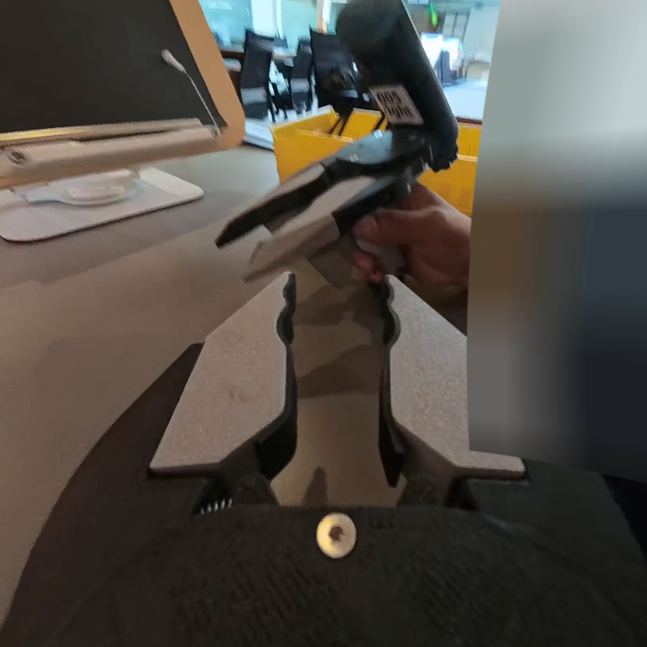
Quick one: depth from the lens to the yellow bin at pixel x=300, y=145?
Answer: Looks like 14.8 in.
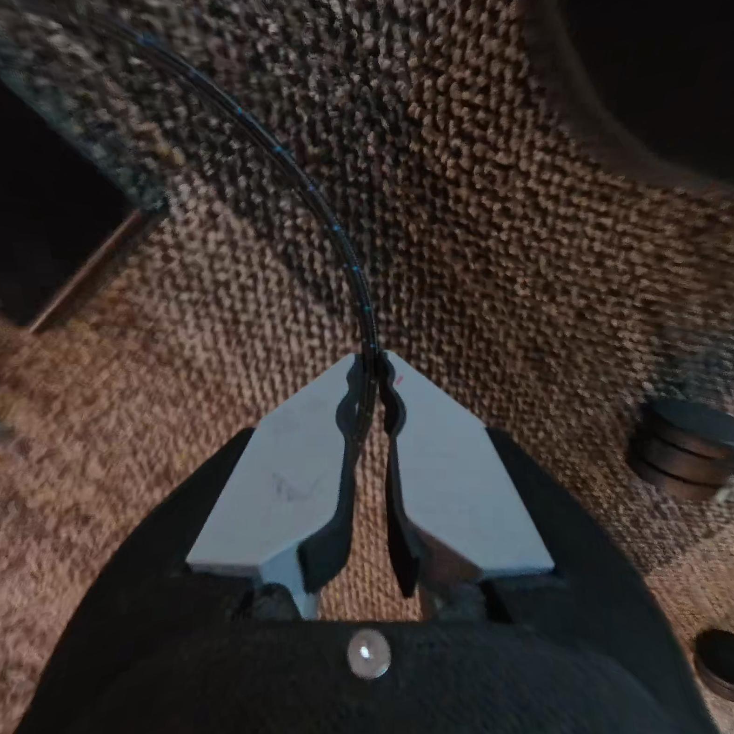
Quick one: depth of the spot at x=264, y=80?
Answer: Looks like 6.4 in.
